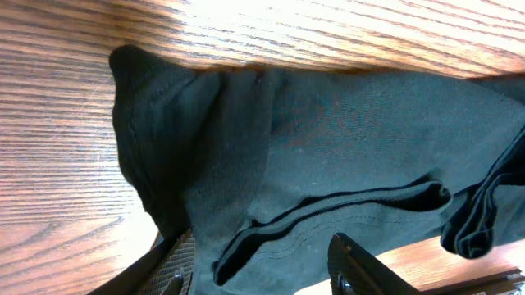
For alignment with the dark cloth at [283, 156], the direction of travel is right.
The depth of the dark cloth at [283, 156] is 13.6 cm.
